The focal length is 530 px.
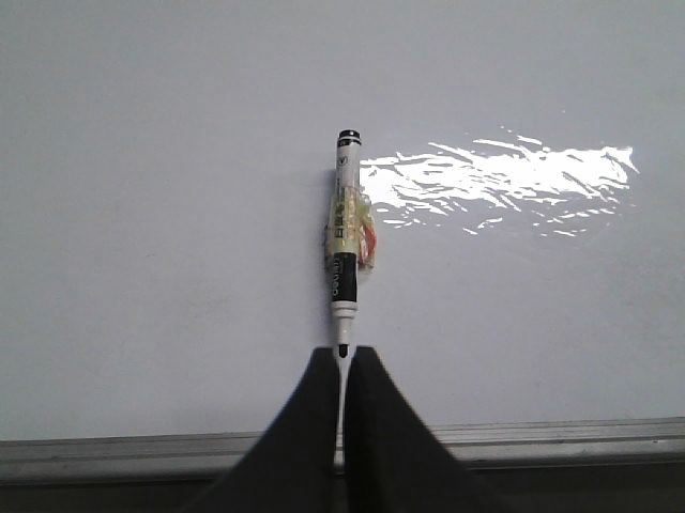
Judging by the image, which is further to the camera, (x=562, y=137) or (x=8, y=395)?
(x=562, y=137)

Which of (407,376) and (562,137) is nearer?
(407,376)

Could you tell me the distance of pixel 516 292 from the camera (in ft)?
1.035

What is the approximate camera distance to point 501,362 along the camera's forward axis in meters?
0.299

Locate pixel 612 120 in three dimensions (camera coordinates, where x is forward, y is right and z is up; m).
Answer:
(0.365, 0.185, 0.079)

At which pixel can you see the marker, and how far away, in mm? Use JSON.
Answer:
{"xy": [343, 229], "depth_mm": 298}

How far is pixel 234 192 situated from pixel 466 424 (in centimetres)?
19.3

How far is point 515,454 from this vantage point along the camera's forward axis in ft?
0.914

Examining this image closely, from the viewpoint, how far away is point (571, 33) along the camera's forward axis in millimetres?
393

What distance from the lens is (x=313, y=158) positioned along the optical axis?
1.137 feet

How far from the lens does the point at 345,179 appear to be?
310mm

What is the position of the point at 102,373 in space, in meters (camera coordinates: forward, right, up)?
(0.289, -0.131, -0.075)

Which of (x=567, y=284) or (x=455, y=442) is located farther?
(x=567, y=284)

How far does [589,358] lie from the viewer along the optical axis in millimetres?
302

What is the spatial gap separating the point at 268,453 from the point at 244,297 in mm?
240

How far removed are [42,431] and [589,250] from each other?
1.068ft

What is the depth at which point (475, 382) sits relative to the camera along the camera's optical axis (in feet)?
0.967

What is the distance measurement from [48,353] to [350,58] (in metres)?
0.269
